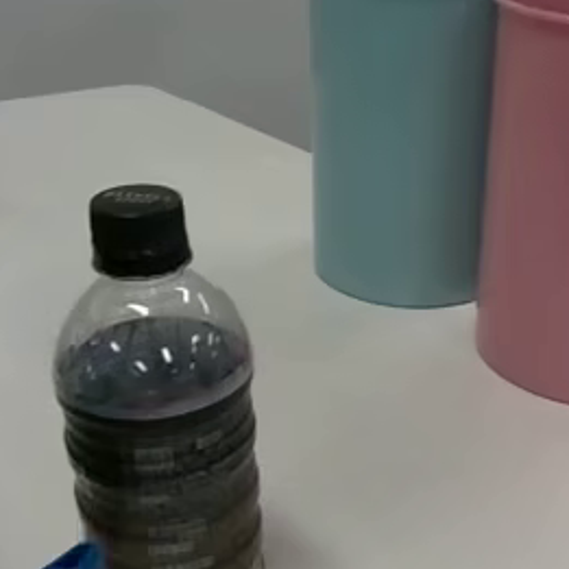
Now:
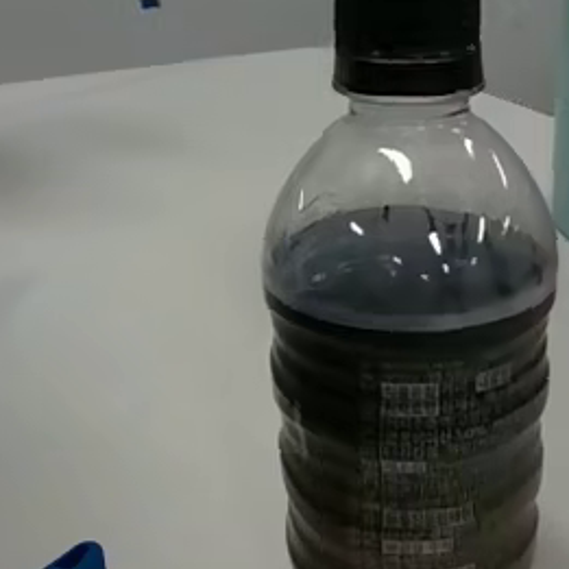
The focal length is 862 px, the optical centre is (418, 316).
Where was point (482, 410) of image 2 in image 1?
[202, 460]
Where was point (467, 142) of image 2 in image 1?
[184, 292]
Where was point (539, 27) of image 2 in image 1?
hidden
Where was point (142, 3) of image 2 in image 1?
out of view
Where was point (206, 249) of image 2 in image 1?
[13, 306]
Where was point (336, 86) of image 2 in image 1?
[95, 266]
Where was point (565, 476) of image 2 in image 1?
[303, 485]
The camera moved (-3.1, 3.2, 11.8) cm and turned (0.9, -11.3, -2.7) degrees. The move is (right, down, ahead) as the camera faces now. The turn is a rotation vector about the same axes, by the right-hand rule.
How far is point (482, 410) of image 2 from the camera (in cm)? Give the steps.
Same point in image 1: (202, 460)
Lens distortion: small
With the camera's turn undone = (202, 460) rotated by (-0.9, 11.3, 2.7) degrees = (369, 463)
Shift in x = 369 - 482 = -113 px
Pixels from centre = 369 - 418 = -49 px
Depth = (focal length * move right - pixels from centre * move ahead) / shift = (862 * (-3.1) - (-49) * 11.8) / (-113) = (-2672.2 - (-578.2)) / (-113) = -2094 / (-113) = 18.5 cm
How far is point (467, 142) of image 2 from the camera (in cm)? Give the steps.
Same point in image 1: (184, 292)
Lens distortion: small
With the camera's turn undone = (184, 292) rotated by (-0.9, 11.3, 2.7) degrees = (360, 299)
Shift in y = 299 - 142 = 157 px
Pixels from centre = 299 - 316 = -17 px
Depth = (focal length * move down - pixels from centre * move ahead) / shift = (862 * 3.2 - (-17) * 11.8) / 157 = (2758.4 - (-200.6)) / 157 = 2959 / 157 = 18.8 cm
